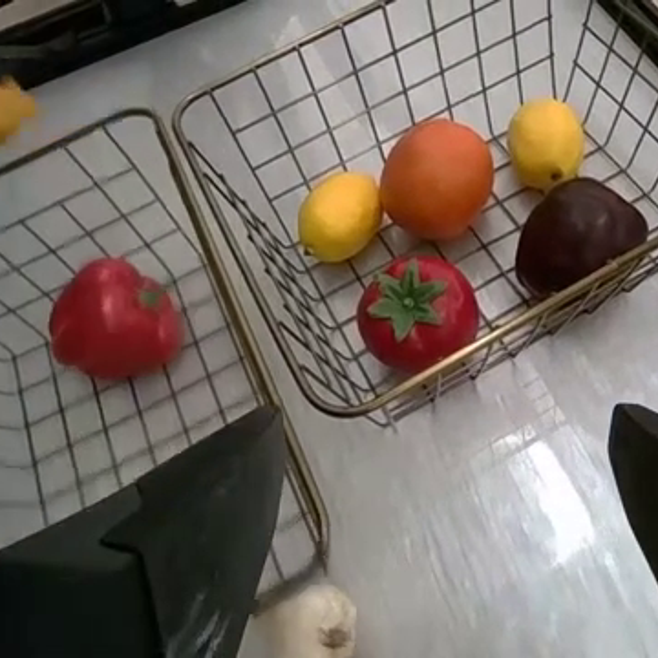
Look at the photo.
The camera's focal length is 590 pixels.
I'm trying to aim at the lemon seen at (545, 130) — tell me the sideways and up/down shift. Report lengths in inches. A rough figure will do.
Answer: right 3 / up 2
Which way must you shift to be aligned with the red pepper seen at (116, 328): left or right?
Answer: left
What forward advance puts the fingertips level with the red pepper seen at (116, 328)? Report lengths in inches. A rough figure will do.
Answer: 9
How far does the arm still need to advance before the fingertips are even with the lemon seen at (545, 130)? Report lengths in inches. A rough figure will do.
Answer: 13
